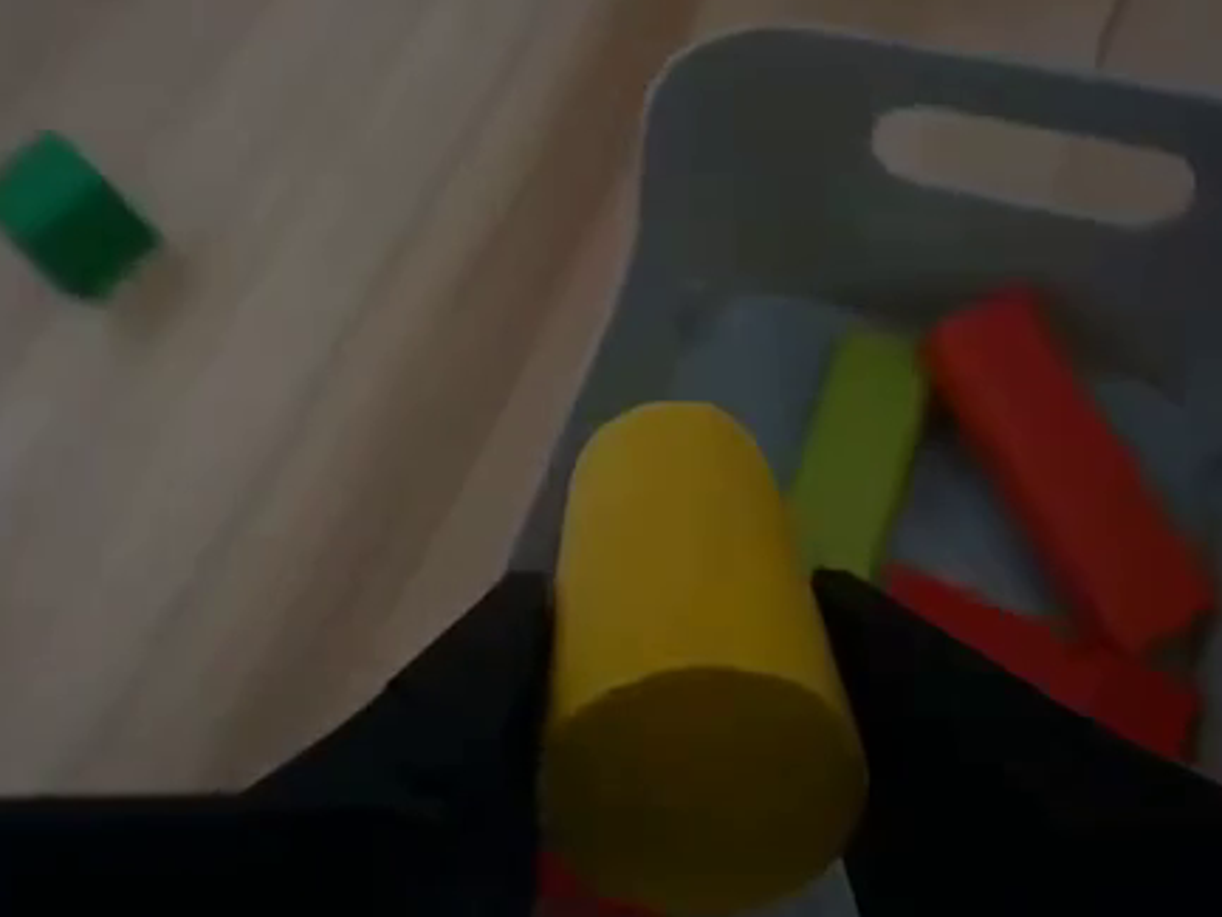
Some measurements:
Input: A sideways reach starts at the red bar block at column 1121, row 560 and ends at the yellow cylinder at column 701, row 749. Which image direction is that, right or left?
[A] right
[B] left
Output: B
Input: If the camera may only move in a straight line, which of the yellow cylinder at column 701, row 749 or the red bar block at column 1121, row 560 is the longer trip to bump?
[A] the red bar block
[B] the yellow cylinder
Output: A
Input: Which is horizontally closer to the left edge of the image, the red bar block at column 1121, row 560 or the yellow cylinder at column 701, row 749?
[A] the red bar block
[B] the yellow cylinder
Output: B
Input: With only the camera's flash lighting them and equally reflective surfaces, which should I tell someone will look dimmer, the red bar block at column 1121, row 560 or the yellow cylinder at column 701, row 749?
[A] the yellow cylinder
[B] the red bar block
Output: B
